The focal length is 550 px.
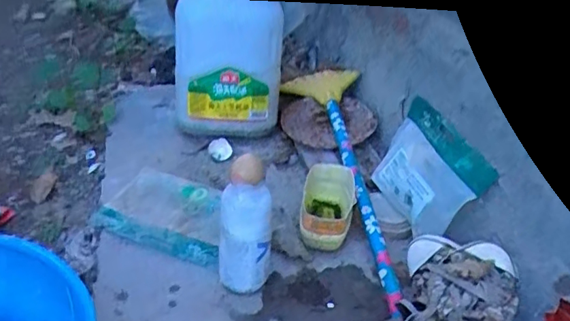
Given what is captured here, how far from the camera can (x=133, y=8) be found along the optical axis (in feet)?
6.681

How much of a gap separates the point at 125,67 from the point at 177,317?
0.845 meters

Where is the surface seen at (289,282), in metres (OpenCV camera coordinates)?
(0.006, 0.170, 0.760)

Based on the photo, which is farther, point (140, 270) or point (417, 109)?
point (417, 109)

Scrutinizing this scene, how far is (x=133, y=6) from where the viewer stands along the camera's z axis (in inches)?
79.30

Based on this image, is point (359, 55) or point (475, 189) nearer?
point (475, 189)

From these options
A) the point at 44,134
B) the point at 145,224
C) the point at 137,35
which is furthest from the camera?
the point at 137,35

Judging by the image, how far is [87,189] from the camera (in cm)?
99.7

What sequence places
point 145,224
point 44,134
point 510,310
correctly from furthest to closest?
point 44,134 > point 145,224 > point 510,310

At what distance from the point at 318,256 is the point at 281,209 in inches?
4.58

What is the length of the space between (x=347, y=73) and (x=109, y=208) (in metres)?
0.576

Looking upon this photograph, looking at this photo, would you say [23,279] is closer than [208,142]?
Yes

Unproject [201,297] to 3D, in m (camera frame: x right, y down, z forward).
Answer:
(-0.110, 0.181, 0.722)

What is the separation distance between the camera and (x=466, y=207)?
0.762 metres

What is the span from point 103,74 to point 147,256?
651mm

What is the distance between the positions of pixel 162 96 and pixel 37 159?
12.13 inches

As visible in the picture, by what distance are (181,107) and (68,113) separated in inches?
13.63

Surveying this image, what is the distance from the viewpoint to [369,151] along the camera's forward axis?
3.527 feet

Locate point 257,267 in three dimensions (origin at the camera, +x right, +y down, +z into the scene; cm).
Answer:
(-3.6, 13.9, 70.7)

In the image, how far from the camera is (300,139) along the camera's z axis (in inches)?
39.86

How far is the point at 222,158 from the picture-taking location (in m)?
0.984

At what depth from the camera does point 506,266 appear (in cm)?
66.6

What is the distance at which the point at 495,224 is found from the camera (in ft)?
2.421
